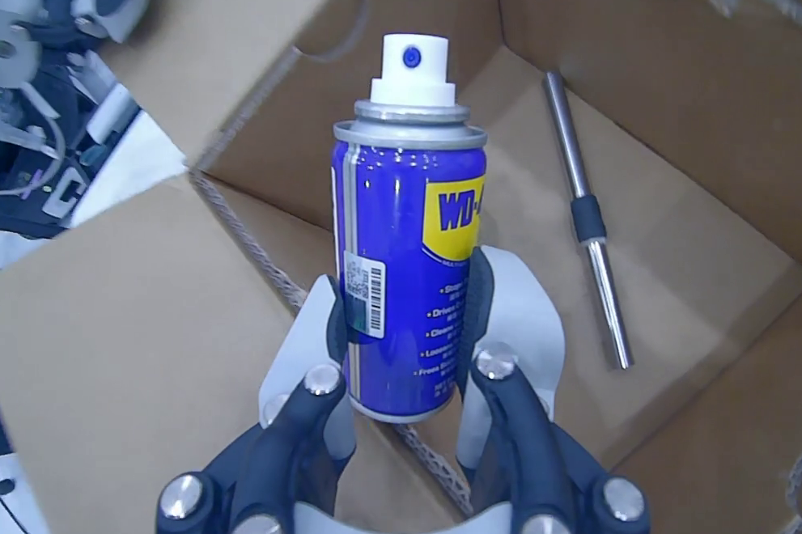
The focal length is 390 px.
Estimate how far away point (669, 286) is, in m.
0.27
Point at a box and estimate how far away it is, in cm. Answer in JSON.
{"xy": [746, 42], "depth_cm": 15.5}
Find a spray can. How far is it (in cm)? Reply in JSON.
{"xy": [409, 163], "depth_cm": 9.2}
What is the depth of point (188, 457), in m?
0.15
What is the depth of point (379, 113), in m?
0.09
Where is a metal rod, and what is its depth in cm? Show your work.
Position in the image: (588, 223)
Edges: (551, 72), (625, 369)
Span in pixels = √((625 − 551)² + (369 − 72)²) = 306 px
Real span ≈ 22.5 cm
Distance = focal length × real span / span in pixels = 390 × 22.5 / 306 = 28.7 cm
